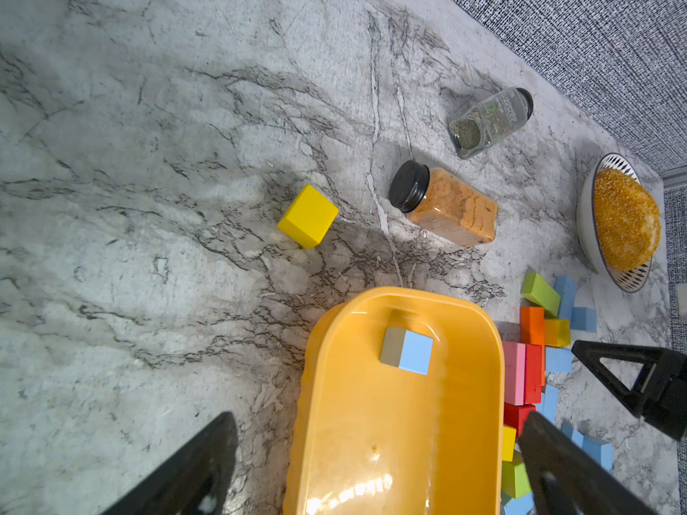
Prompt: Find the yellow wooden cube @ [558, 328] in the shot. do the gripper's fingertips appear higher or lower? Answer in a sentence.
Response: In the shot, the gripper's fingertips appear lower than the yellow wooden cube @ [558, 328].

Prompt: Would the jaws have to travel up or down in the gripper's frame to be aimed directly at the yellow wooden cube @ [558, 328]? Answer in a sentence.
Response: In gripper coordinates, pointing straight at the yellow wooden cube @ [558, 328] requires the gripper to move down.

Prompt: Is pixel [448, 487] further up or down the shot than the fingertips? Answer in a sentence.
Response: In the shot, pixel [448, 487] appears further down.

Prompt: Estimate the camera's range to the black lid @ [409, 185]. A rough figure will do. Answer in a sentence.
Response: The black lid @ [409, 185] lies at roughly 9 inches from the camera.

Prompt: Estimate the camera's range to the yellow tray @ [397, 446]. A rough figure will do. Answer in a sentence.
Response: The yellow tray lies at roughly 10 inches from the camera.

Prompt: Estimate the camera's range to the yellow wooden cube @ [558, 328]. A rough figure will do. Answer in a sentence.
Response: The yellow wooden cube @ [558, 328] lies at roughly 14 inches from the camera.

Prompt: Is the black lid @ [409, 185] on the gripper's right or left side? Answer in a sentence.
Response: With respect to the fingers, the black lid @ [409, 185] is located on the right.

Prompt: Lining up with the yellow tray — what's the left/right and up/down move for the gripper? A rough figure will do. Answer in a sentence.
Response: For a straight-on approach to the yellow tray, shift the end effector 1 inch right and 6 inches down.

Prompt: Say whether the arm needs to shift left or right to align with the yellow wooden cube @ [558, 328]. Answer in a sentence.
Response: To bring the tool in line with the yellow wooden cube @ [558, 328], nudge it right.

